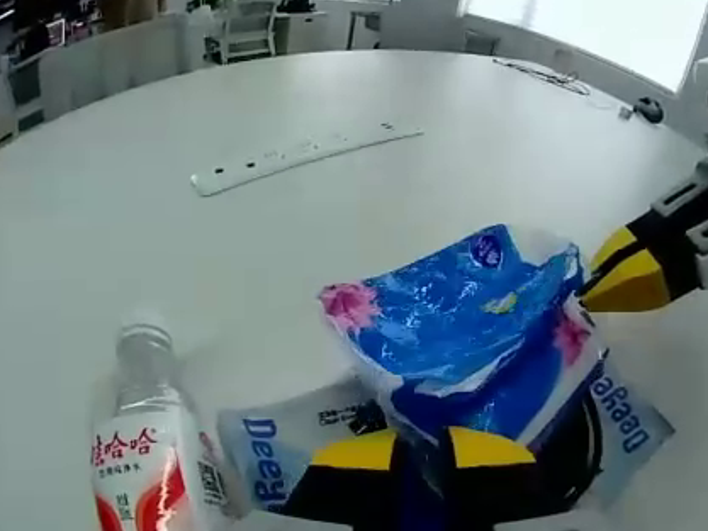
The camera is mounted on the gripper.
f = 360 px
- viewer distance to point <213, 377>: 0.18 meters.
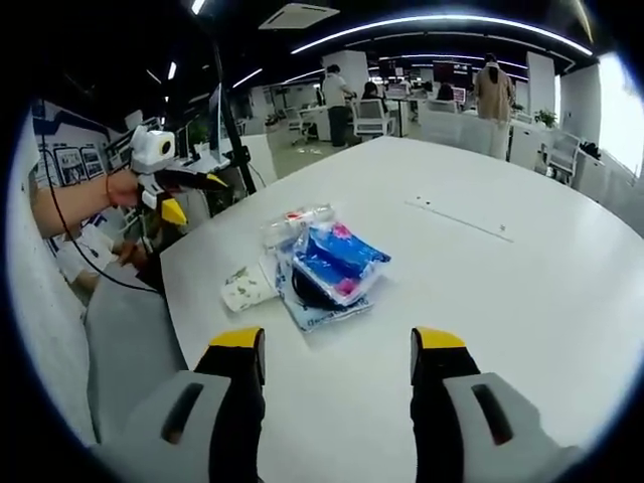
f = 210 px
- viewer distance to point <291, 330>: 0.28 meters.
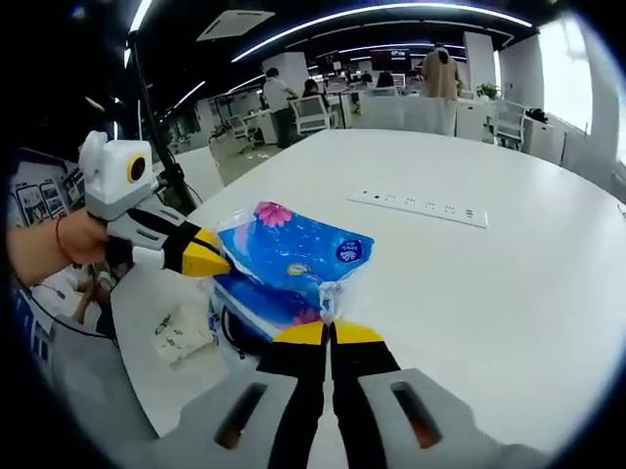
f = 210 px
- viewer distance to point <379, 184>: 0.46 meters.
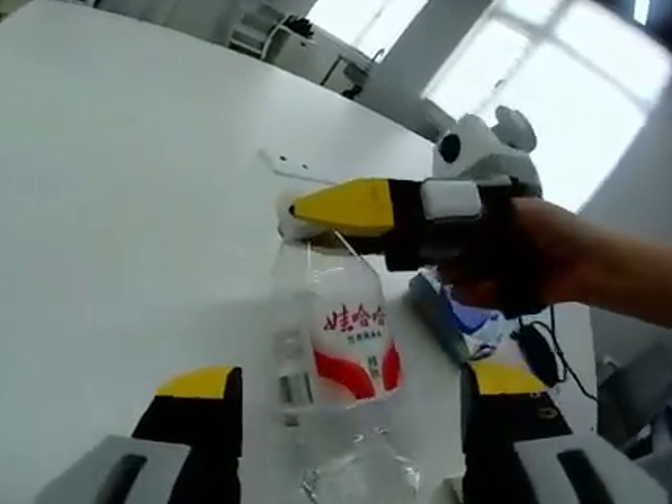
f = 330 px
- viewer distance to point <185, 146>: 0.31 meters.
